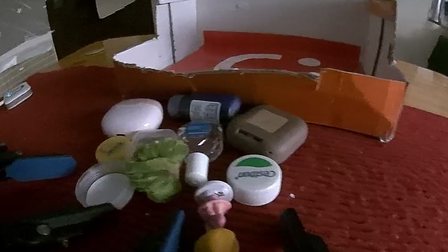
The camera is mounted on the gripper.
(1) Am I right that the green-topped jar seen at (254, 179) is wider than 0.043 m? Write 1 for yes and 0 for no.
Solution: 0
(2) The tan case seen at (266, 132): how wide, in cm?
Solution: Approx. 5.2 cm.
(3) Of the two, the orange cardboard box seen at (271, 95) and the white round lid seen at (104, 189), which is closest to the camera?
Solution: The white round lid.
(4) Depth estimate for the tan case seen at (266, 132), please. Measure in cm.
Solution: Approx. 15.9 cm.
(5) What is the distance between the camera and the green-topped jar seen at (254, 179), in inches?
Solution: Approx. 5.3 in.
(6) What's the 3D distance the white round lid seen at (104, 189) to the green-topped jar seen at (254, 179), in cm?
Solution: Approx. 9.4 cm.
